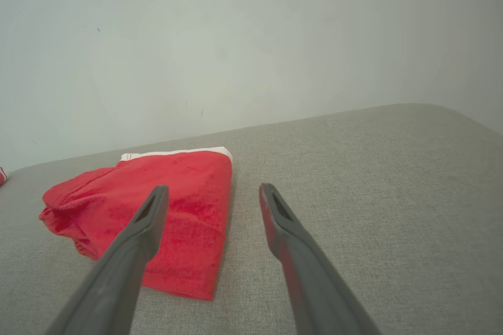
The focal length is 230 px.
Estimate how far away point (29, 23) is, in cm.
52.5
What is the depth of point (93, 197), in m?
0.198
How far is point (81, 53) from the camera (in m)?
0.550
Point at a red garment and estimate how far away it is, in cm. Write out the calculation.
Position in the image: (94, 201)
Edges: (43, 197), (225, 225)
Apparent size = sqrt((225 - 43)**2 + (225 - 197)**2) = 184 px
Physical size ~ 16.7 cm
Depth = focal length * physical size / apparent size = 230 * 16.7 / 184 = 20.9 cm
